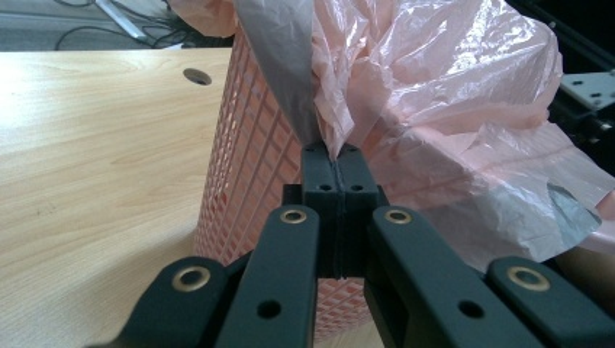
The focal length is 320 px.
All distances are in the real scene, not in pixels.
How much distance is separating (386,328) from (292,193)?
4.5 centimetres

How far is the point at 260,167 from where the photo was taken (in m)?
0.17

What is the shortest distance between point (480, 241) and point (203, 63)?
578 millimetres

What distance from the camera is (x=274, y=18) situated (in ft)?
0.34

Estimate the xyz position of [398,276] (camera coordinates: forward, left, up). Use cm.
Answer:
(6.3, -1.8, -2.1)

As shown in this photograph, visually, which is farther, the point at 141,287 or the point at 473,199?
the point at 141,287

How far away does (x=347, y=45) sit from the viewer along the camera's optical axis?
0.14 metres

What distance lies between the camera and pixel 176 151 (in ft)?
1.31

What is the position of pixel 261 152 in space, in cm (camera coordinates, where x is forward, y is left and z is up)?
(16.7, 2.4, 1.1)

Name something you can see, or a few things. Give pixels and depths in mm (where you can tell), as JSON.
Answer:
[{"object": "bag", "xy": [434, 87]}, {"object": "basket wall", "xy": [247, 167], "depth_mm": 179}]

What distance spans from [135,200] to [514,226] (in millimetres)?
329

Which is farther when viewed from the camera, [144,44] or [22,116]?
[144,44]

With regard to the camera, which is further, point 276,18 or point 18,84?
point 18,84

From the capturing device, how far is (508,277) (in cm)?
5.8

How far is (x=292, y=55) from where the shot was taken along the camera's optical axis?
108 millimetres

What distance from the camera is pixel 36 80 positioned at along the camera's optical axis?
0.37 metres

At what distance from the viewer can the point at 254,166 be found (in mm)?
174

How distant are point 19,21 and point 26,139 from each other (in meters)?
1.58
